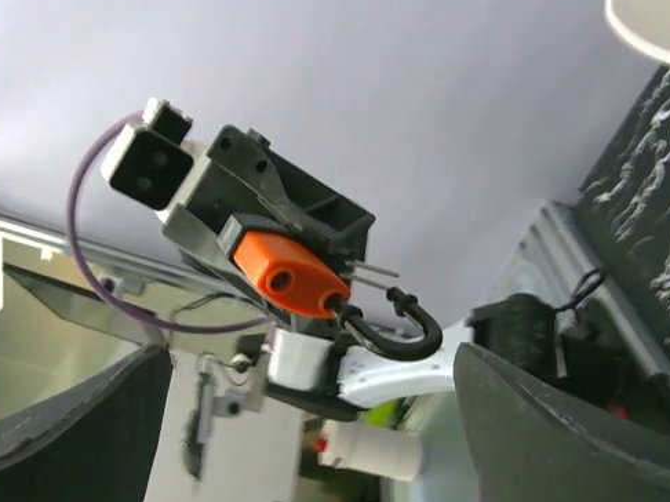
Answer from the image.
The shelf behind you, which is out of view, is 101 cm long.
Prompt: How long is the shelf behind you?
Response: The shelf behind me is 101 cm long.

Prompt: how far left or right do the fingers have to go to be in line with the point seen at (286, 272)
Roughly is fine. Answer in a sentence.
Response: The side-to-side move that centers the gripper on the point seen at (286, 272) is 10 millimetres to the left.

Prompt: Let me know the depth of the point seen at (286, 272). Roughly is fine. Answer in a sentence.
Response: Seen from the camera, the point seen at (286, 272) lies at a depth of 198 millimetres.

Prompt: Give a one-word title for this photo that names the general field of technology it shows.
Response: Robotics

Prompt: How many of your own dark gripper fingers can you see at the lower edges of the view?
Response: Two of my gripper fingers are visible.

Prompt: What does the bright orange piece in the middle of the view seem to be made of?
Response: It seems to be made of plastic.

